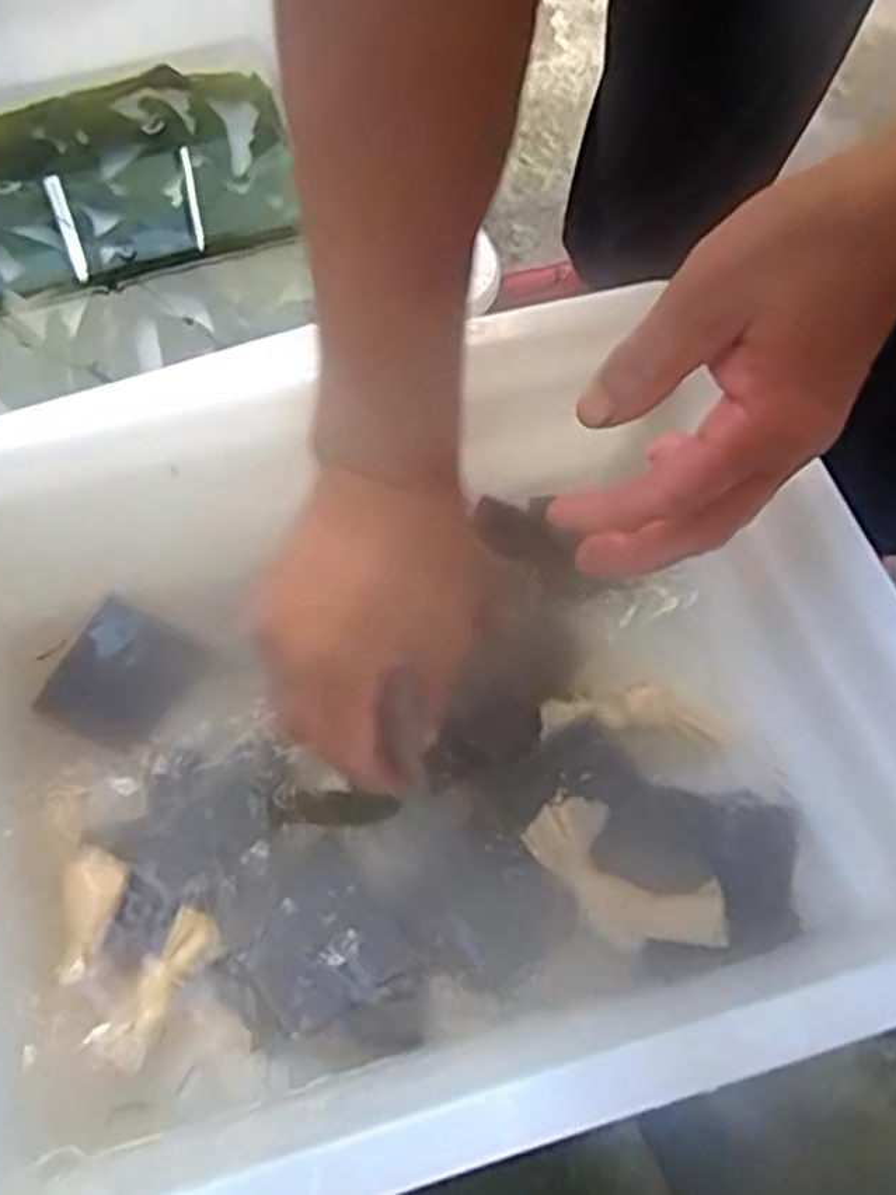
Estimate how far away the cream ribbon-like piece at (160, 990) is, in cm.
35.1
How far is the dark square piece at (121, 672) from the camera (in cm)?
41.5
